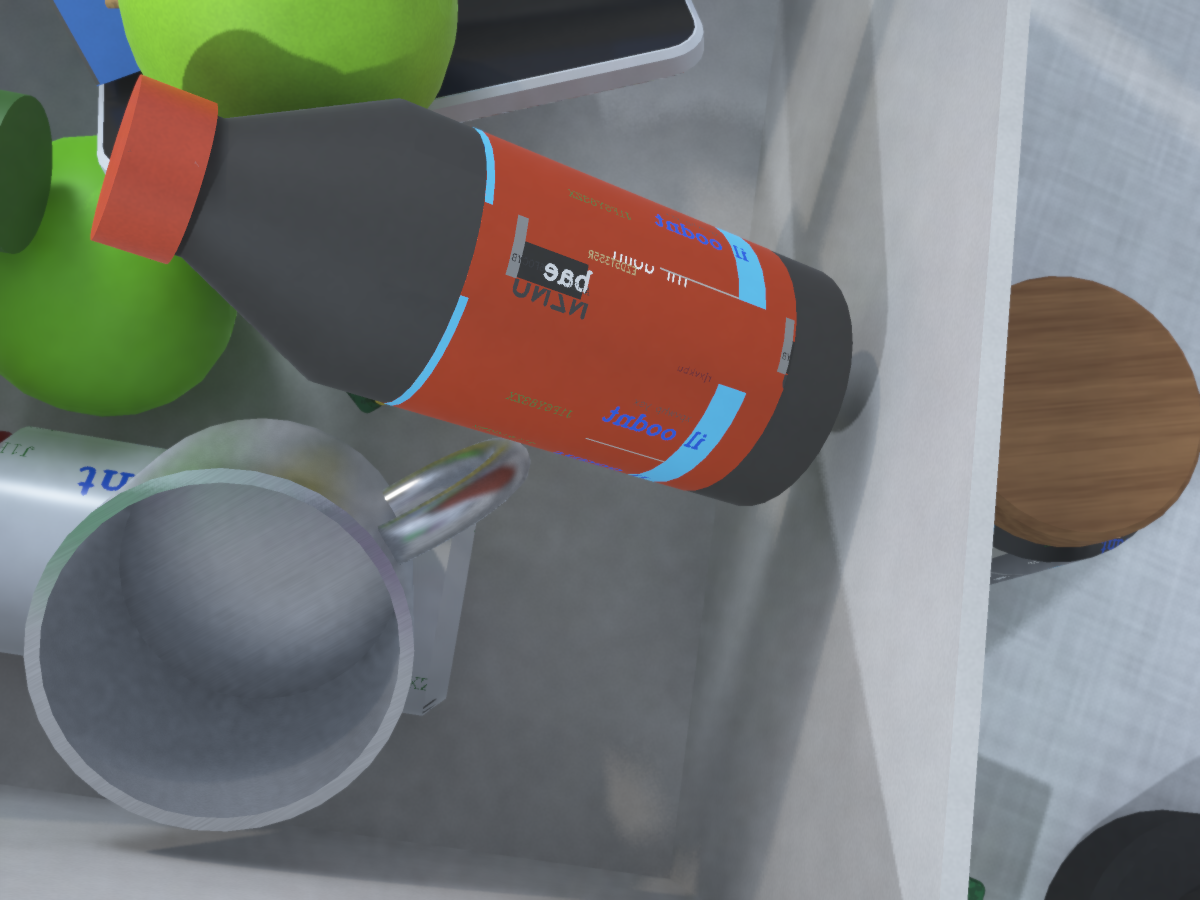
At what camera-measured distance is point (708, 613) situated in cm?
40.9

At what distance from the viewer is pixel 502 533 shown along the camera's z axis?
416 mm

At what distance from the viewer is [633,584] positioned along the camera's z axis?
16.45 inches

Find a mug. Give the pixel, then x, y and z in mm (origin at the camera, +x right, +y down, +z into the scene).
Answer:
(244, 619), at (-95, 45, 332)

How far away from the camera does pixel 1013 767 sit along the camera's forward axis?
424 millimetres

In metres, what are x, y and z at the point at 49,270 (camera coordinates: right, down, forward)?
(-0.148, -0.048, 0.335)

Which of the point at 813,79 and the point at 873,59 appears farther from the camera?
the point at 813,79

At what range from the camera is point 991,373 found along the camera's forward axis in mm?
214

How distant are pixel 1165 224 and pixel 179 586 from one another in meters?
0.38

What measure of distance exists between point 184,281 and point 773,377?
0.19 meters

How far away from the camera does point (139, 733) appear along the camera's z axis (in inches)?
11.35

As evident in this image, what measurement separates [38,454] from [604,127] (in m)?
0.22

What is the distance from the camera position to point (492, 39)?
0.988 ft

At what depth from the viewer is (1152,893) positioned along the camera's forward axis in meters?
0.39

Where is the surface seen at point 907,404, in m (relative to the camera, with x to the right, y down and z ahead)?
(0.061, -0.009, 0.248)

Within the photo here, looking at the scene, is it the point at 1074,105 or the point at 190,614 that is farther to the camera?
the point at 1074,105

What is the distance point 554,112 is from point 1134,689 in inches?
11.40

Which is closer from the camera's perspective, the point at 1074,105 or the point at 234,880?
the point at 234,880
